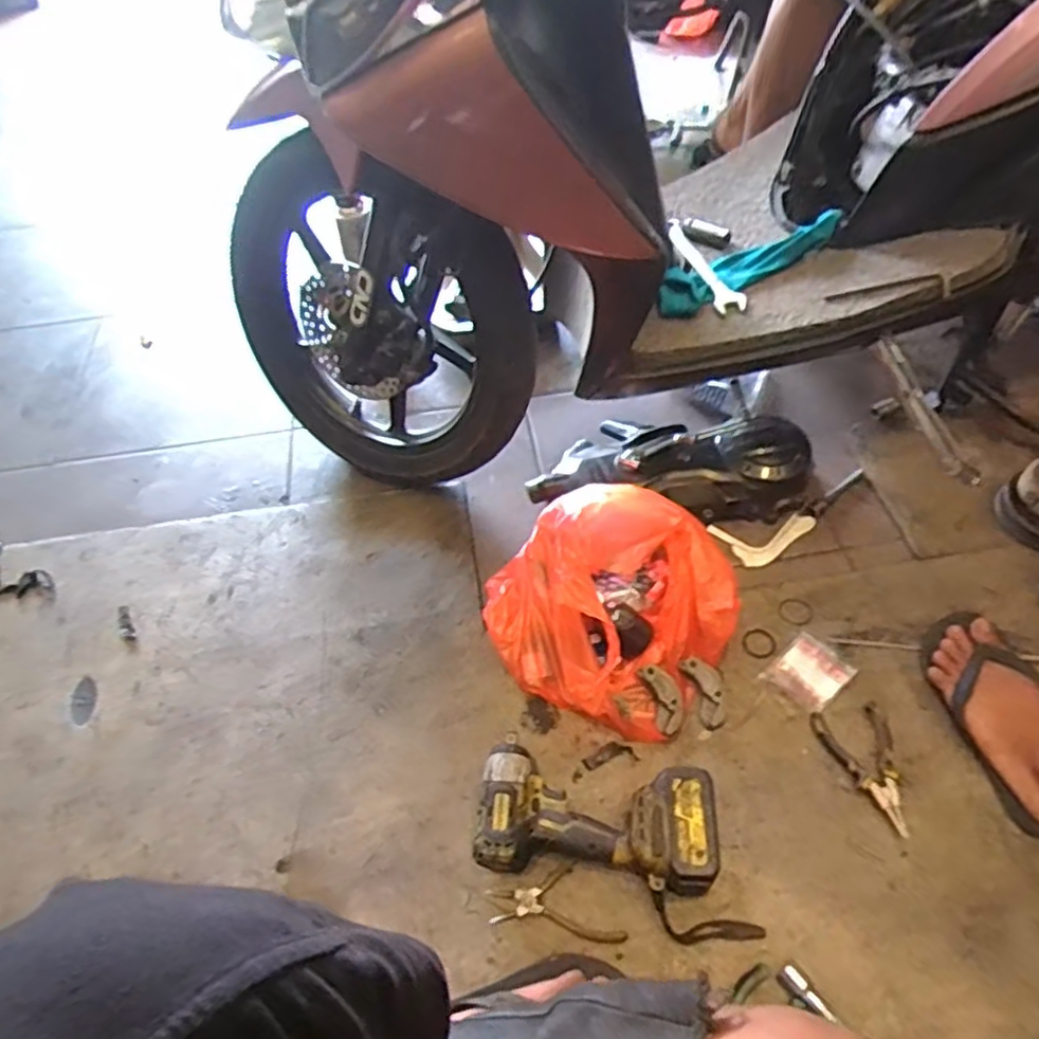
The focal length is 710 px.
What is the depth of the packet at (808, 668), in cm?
89.3
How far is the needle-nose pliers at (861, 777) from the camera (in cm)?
82.3
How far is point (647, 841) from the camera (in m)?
0.721
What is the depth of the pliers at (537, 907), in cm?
77.1
